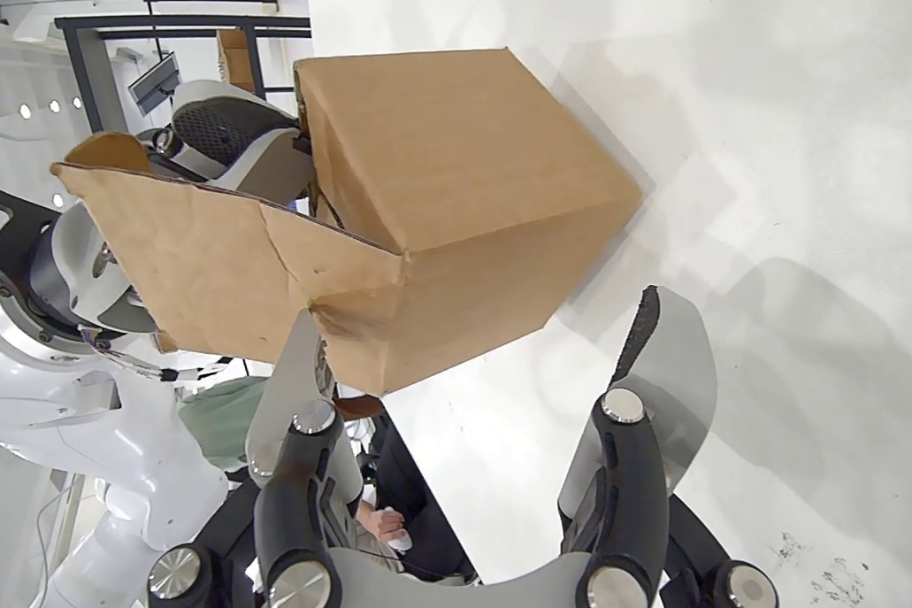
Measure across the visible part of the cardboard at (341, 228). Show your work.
Real size ≈ 15.2 cm
Edge pixels: (150, 309), (581, 128)
Size in pixels = √((581 − 150)² + (309 − 128)²) = 467 px
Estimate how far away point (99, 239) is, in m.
0.165
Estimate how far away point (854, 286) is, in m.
0.091
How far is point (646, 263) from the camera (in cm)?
14.4
